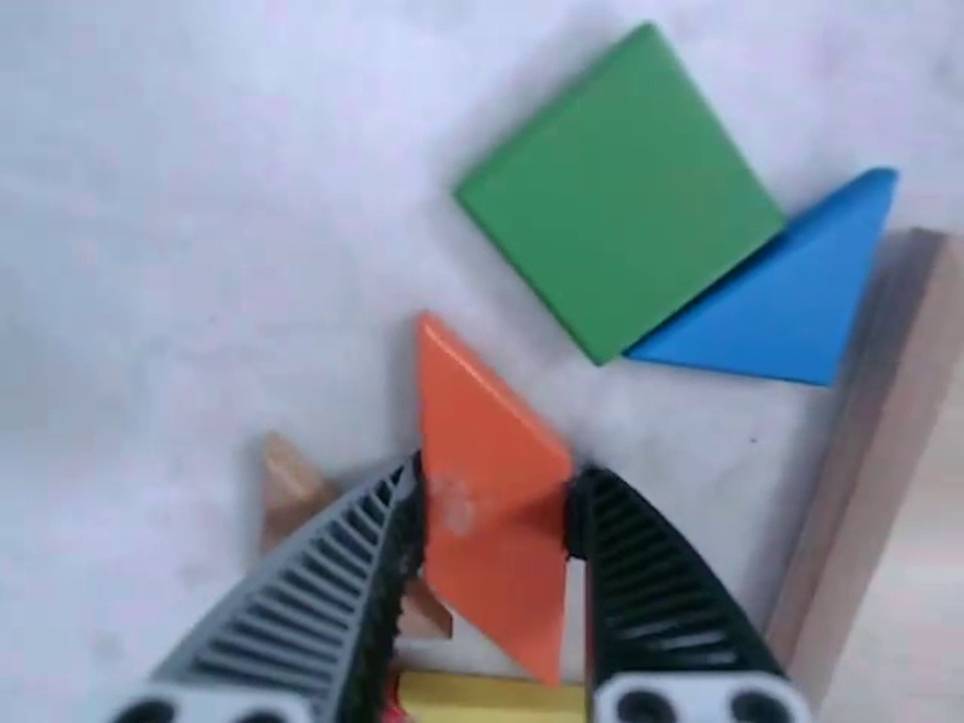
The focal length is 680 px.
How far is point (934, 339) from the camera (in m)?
0.12
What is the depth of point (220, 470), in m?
0.12
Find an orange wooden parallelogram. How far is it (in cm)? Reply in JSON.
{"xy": [475, 399], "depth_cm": 10.7}
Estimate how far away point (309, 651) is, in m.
0.08
